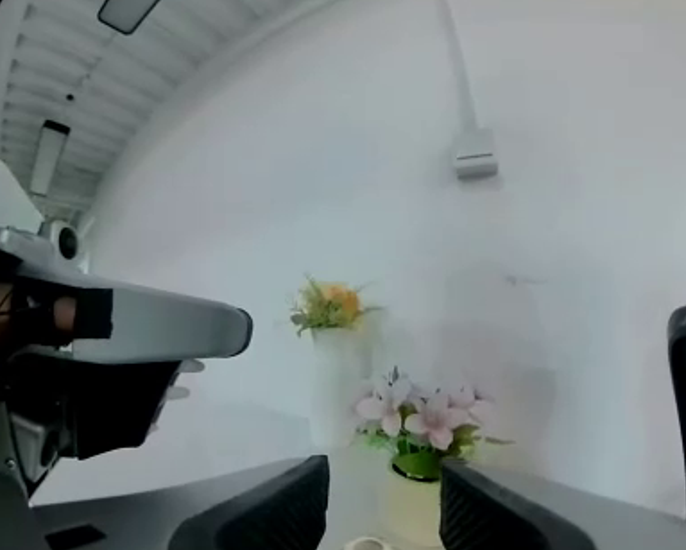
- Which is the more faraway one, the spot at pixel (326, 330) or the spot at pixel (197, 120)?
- the spot at pixel (197, 120)
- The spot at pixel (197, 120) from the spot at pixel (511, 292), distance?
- roughly 1560 millimetres
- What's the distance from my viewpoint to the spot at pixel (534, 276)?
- roughly 426 millimetres
